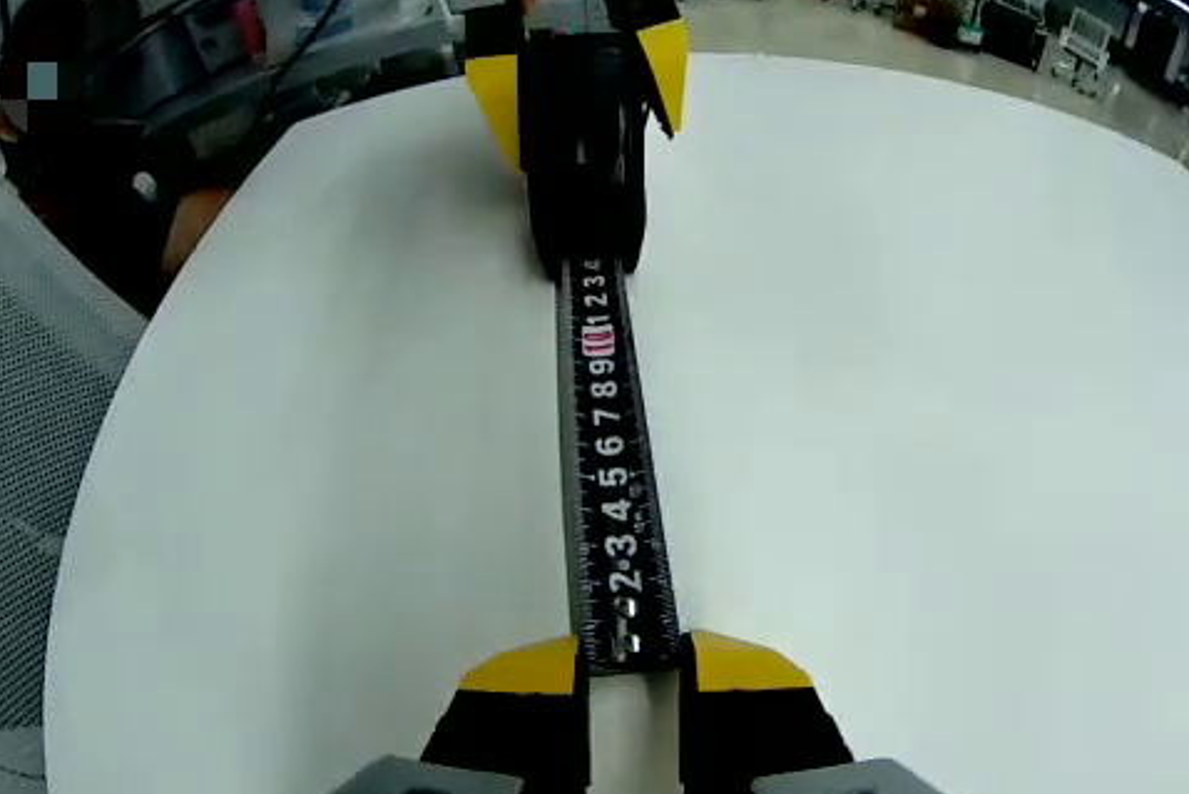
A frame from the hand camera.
depth of the tape measure at <625, 608> (meters) = 0.118
breadth of the tape measure at <625, 608> (meters) = 0.024
